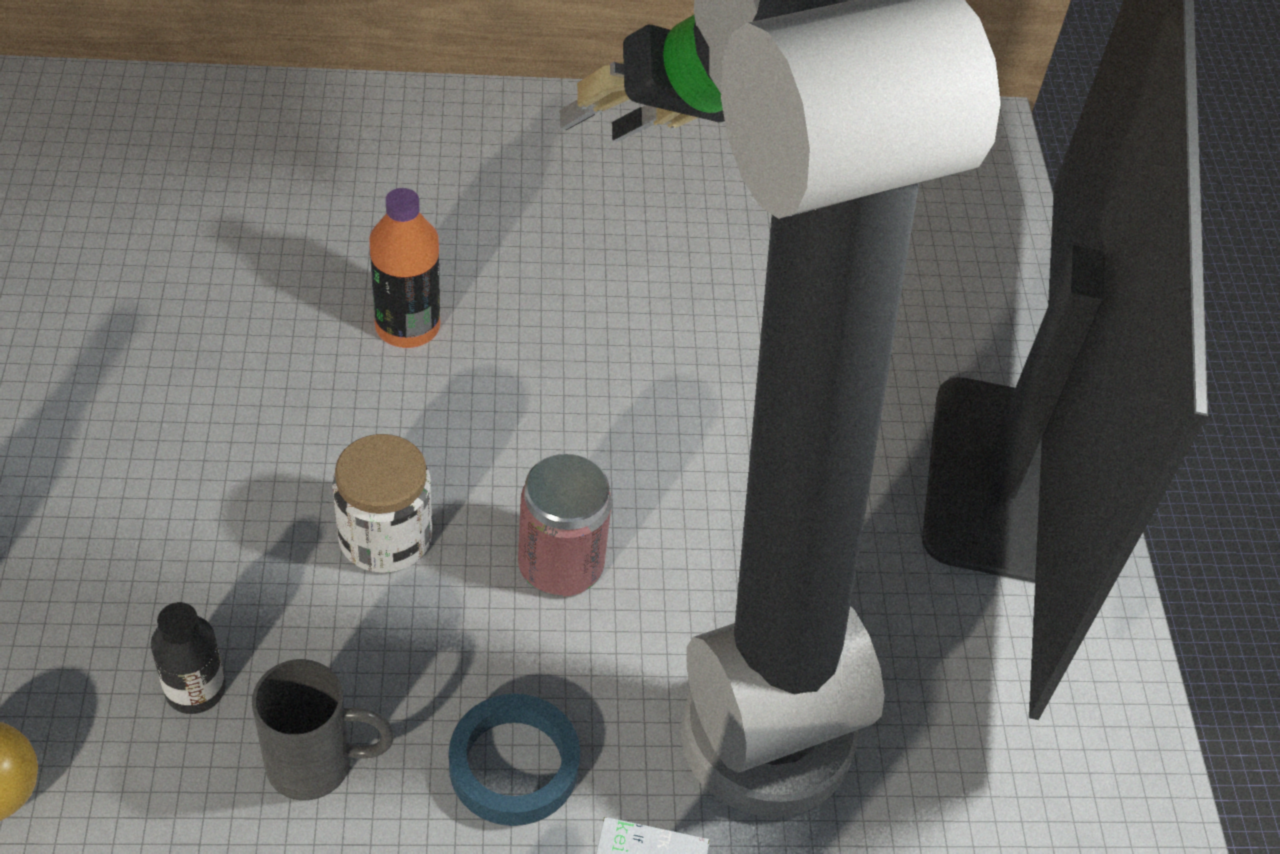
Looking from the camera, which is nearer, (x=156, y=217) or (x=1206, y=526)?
(x=156, y=217)

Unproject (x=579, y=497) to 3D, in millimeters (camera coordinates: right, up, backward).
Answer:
(-49, -58, -1362)

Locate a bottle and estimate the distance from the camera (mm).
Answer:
[187, 659], 1281 mm

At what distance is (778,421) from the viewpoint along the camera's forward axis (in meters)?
1.06

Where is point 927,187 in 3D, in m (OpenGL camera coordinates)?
(0.309, 0.258, -1.795)

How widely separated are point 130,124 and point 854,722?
39.74 inches

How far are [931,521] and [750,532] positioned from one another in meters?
0.40

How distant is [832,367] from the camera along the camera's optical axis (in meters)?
1.02

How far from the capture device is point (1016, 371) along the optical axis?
1.64 metres

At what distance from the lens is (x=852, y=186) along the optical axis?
0.91 metres

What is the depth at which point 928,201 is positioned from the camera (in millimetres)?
1781

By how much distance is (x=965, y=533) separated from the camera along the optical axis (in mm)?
1500

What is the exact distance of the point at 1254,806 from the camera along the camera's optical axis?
2134mm

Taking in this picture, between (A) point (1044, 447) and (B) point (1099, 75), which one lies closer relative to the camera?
(A) point (1044, 447)

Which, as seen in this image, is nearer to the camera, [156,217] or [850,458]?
[850,458]

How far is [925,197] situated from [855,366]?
2.666ft

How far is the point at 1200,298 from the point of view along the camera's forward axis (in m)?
1.05

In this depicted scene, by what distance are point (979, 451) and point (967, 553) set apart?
119 millimetres
